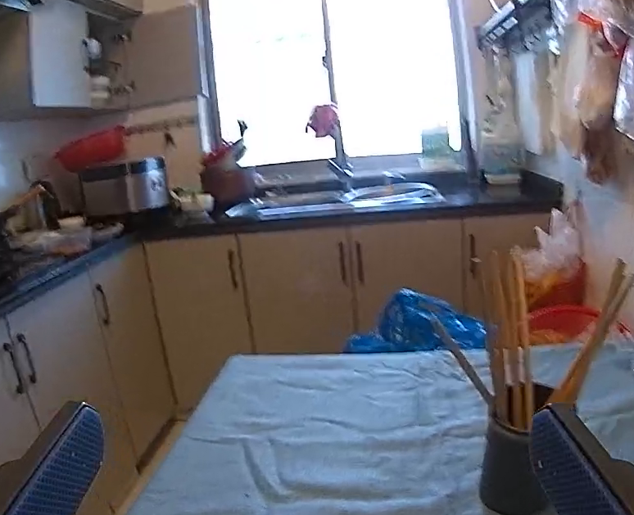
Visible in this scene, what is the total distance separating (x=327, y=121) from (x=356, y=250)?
55.2 centimetres

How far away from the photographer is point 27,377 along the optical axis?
1.037 m

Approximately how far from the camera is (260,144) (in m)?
2.204

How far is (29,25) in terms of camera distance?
134.1 centimetres

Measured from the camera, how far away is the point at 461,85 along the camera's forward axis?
6.511 feet

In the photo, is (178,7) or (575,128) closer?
(575,128)

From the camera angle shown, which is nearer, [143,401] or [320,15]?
[143,401]

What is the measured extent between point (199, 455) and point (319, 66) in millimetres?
1904

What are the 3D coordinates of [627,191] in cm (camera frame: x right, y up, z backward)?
(72.1, 15.5, -100.7)

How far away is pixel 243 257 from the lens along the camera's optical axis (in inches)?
65.48

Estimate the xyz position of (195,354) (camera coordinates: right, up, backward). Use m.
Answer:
(-0.445, -0.353, -1.786)

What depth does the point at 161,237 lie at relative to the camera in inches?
66.33

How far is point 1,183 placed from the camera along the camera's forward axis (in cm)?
160.1

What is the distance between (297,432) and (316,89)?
5.978ft

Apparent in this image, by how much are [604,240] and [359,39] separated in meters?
1.387

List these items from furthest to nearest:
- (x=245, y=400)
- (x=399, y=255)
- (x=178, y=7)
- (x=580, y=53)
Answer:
(x=178, y=7) → (x=399, y=255) → (x=580, y=53) → (x=245, y=400)

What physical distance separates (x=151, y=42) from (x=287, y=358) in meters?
1.837

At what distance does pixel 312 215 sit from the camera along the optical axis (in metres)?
1.603

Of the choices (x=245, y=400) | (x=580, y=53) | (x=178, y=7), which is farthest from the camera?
(x=178, y=7)

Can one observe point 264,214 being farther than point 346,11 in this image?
No

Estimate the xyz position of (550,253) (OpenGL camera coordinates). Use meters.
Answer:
(0.645, 0.012, -1.288)

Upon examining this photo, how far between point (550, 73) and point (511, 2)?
25.2 cm

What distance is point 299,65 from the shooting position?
6.921 feet
